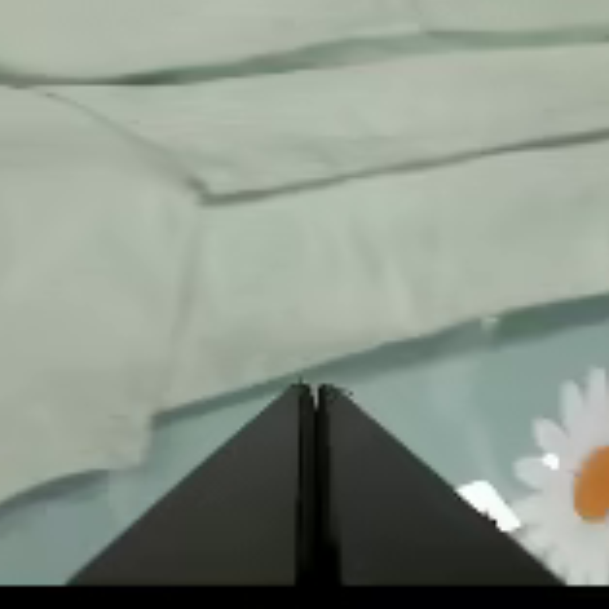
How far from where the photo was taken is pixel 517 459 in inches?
16.37

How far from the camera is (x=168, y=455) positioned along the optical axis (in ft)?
1.069

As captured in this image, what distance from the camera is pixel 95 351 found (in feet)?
1.003

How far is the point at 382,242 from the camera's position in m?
0.359

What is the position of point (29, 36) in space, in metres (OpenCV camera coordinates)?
(-0.082, -0.080, 0.278)

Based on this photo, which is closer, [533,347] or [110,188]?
[110,188]

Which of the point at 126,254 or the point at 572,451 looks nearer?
the point at 126,254

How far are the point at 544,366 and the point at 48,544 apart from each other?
0.738ft

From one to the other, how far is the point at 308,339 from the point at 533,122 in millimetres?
137

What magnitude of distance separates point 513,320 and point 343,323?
0.291 feet

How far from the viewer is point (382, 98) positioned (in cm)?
34.7

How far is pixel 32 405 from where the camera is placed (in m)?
0.298

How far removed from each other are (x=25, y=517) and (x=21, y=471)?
0.051ft

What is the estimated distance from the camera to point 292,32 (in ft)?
1.060

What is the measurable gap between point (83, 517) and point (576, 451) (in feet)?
0.768

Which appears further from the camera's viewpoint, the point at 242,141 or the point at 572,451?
the point at 572,451

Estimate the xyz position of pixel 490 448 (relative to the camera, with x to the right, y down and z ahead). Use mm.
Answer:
(81, 63, 406)

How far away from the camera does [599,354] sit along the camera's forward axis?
0.433 metres

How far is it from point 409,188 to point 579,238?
0.099m

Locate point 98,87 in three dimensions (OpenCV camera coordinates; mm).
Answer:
(-64, -68, 291)

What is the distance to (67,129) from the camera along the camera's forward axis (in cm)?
28.9
